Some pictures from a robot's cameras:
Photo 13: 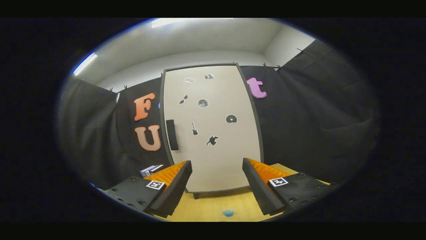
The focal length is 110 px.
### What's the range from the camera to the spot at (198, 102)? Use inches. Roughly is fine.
17 inches.

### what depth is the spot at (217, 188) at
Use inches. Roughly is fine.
16 inches.

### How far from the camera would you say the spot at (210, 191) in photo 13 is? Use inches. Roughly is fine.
16 inches.

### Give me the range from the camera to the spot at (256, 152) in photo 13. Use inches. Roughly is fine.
17 inches.

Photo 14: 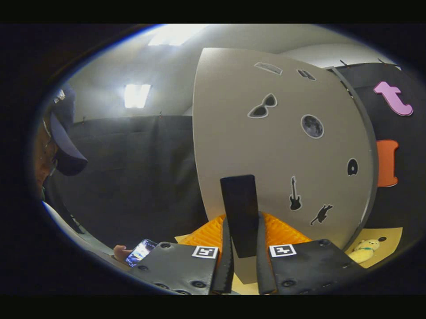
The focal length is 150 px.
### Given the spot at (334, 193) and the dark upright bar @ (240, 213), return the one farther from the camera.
The spot at (334, 193).

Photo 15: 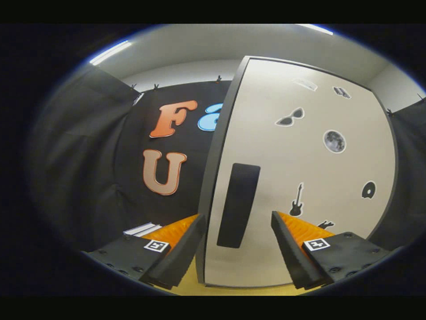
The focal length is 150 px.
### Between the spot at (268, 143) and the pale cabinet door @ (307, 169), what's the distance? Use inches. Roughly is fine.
3 inches.

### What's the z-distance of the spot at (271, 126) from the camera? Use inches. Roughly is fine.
8 inches.

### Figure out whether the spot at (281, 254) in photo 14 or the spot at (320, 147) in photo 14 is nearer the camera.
The spot at (281, 254) in photo 14.

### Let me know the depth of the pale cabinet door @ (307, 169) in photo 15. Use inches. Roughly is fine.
7 inches.

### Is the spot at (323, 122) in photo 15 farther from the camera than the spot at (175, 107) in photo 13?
No.

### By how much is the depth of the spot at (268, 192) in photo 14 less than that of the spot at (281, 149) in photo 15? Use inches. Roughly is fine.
2 inches.

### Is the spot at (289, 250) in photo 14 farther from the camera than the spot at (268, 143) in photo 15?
No.

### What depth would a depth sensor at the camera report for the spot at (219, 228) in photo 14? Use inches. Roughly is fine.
4 inches.

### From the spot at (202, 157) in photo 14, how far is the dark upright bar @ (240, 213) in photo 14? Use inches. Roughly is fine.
3 inches.

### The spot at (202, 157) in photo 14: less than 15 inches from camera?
Yes.

